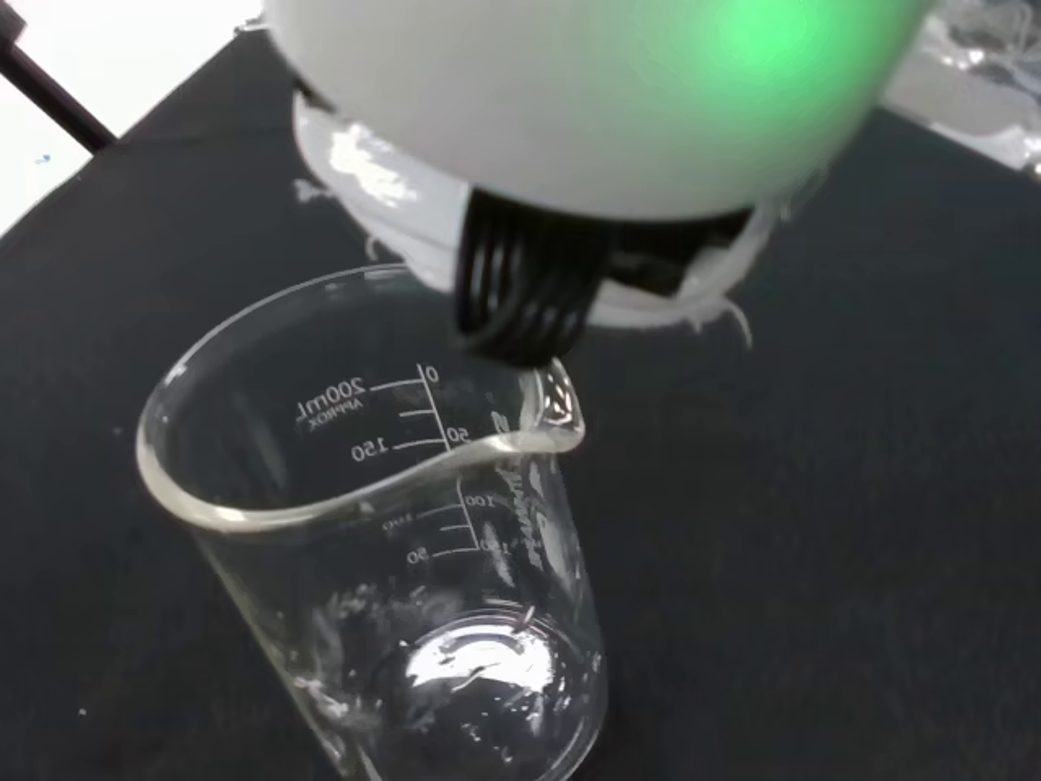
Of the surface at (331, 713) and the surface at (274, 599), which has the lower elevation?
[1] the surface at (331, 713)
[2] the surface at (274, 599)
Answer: 1
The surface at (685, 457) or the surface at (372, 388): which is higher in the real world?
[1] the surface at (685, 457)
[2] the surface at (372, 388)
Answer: 2
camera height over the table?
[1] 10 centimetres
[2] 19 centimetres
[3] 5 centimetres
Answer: 2
